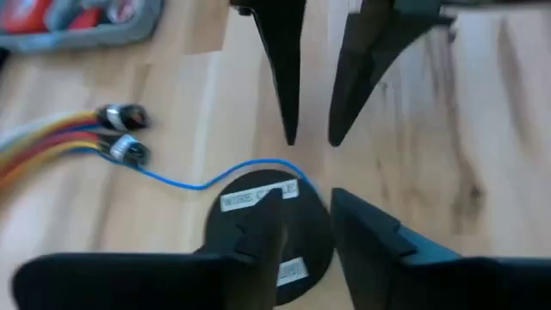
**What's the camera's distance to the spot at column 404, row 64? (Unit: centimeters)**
18.9 centimeters

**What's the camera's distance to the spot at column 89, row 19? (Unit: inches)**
10.8 inches

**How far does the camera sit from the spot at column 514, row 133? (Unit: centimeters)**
15.8 centimeters

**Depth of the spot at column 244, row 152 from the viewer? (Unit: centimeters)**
19.9 centimeters

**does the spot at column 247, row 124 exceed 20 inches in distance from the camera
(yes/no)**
no

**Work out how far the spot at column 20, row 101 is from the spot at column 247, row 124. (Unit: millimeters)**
261 millimeters

